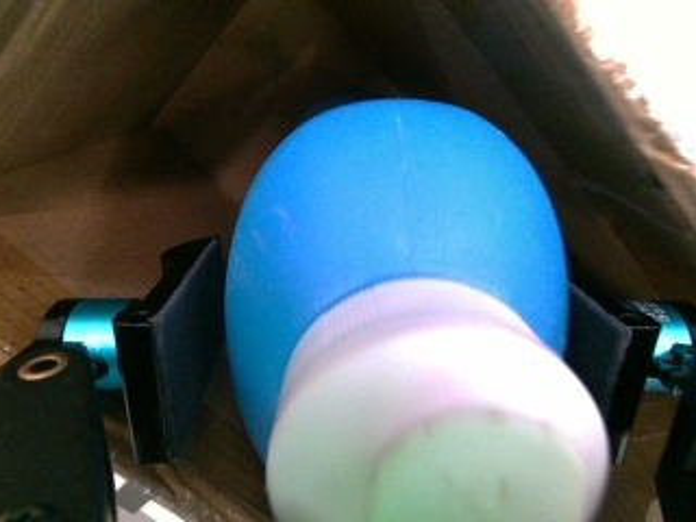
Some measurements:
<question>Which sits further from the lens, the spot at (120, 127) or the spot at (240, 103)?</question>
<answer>the spot at (240, 103)</answer>
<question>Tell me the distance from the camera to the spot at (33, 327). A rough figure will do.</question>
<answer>7 cm</answer>
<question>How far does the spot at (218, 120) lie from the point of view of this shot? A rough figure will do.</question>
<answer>21 cm</answer>
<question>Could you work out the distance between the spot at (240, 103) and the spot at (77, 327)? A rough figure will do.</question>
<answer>16 cm</answer>
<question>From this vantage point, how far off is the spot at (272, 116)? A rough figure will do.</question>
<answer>21 cm</answer>
